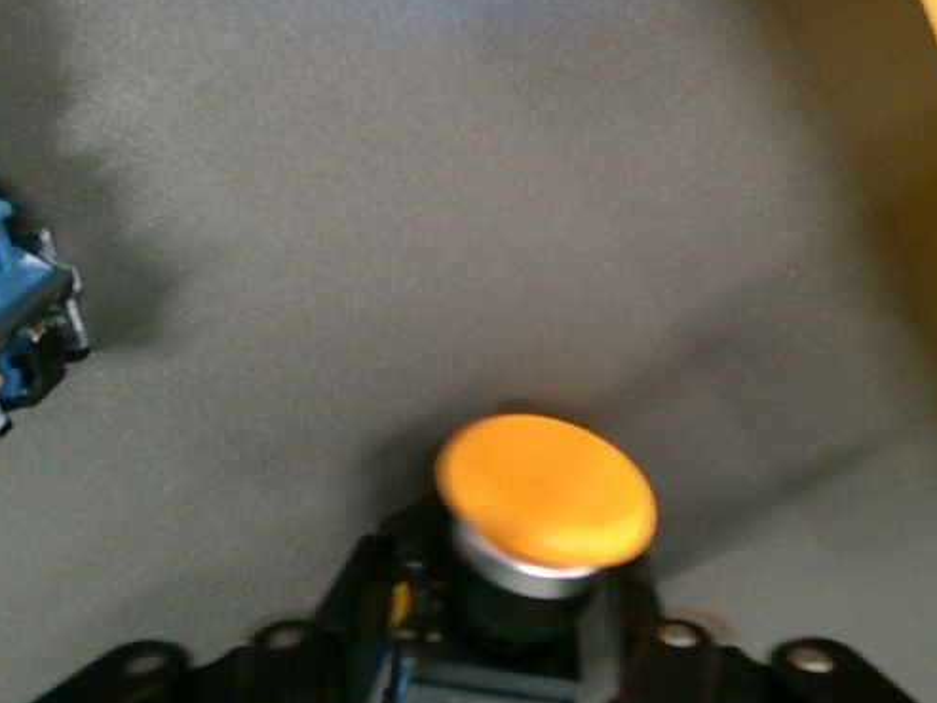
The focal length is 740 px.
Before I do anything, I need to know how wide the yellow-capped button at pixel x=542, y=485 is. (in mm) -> Roughly 40 millimeters
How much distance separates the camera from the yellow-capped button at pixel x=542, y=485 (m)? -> Roughly 0.130 meters
